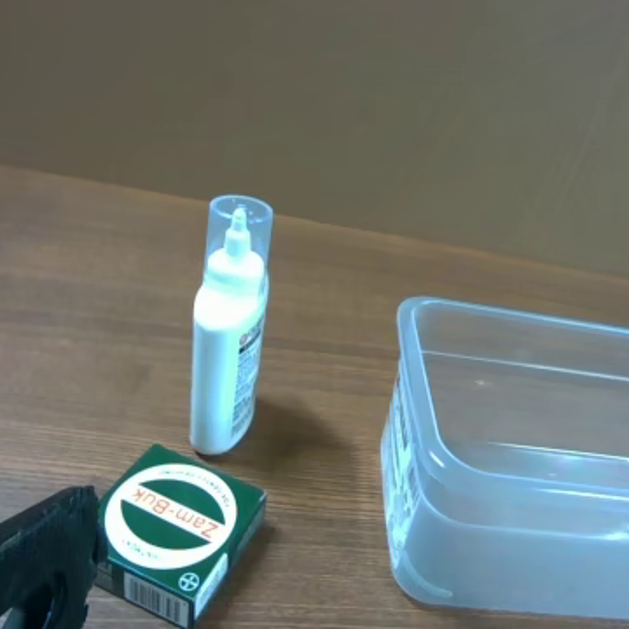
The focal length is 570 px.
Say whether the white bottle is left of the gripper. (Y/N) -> Y
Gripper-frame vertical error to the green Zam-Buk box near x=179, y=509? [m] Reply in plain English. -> Move the gripper 0.12 metres down.
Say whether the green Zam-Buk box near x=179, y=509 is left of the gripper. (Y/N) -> Y
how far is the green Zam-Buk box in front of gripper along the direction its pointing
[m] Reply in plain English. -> About 0.12 metres, forward only.
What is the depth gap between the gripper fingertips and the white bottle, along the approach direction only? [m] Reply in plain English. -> The white bottle: 0.17 metres.
